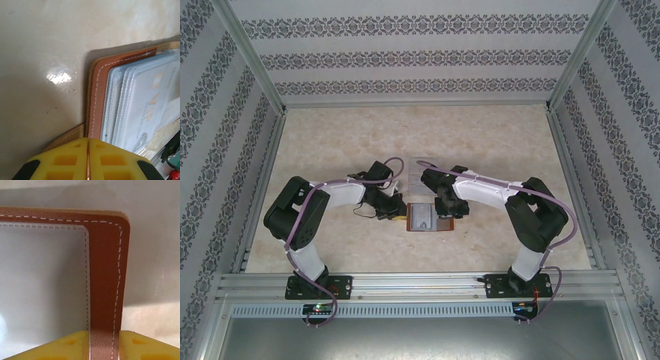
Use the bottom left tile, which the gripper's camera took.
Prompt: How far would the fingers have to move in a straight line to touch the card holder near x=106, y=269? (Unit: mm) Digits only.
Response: 32

